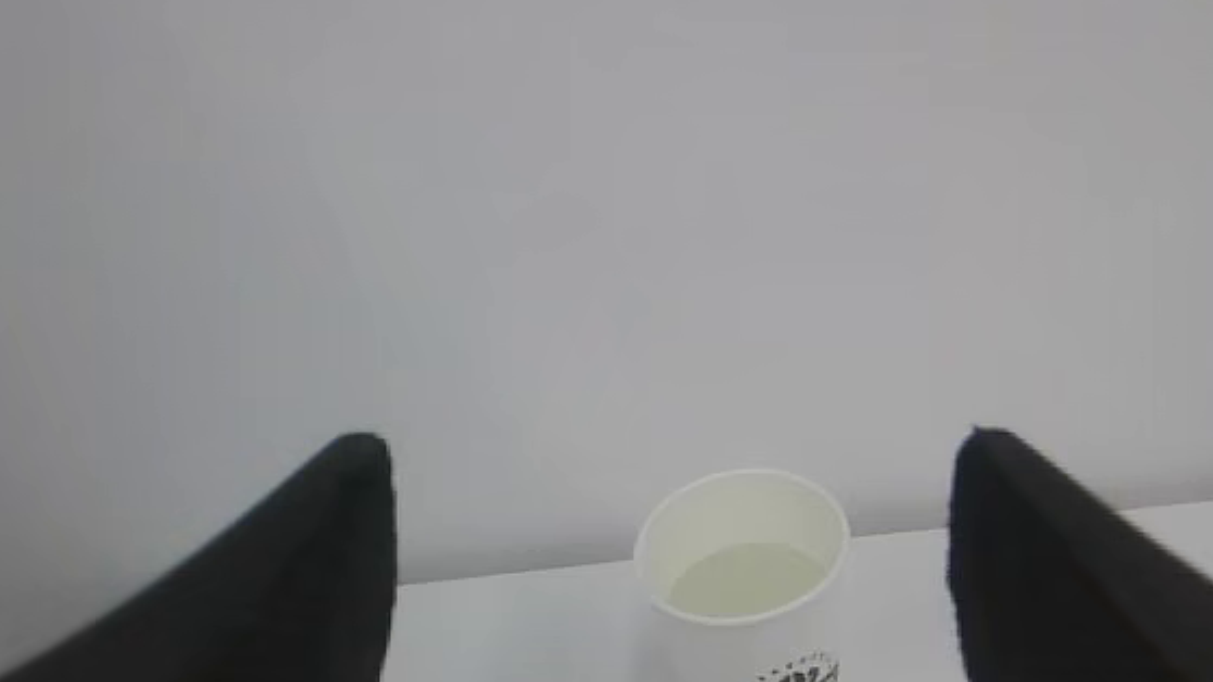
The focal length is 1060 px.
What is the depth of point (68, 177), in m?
0.510
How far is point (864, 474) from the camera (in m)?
0.592
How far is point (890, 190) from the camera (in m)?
0.515
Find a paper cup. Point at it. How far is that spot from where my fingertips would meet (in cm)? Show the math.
Where the fingertips would meet: pixel (671, 511), depth ≈ 12.0 cm
Paper cup: pixel (749, 624), depth ≈ 37.9 cm
Forward = object depth - fingertip depth = 37.9 - 12.0 = 25.9 cm
Right of the fingertips ≈ 3.3 cm
Down from the fingertips ≈ 10.8 cm
Distance = sqrt(forward^2 + right^2 + down^2) = sqrt(25.9^2 + 3.3^2 + 10.8^2) = 28.3 cm
